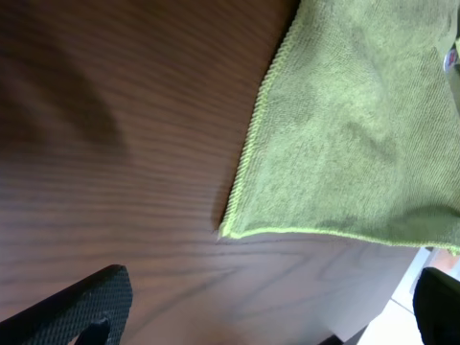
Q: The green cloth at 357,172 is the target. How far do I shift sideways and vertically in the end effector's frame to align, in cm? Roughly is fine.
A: 7 cm to the right / 4 cm down.
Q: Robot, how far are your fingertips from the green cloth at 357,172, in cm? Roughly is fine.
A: Approximately 18 cm.
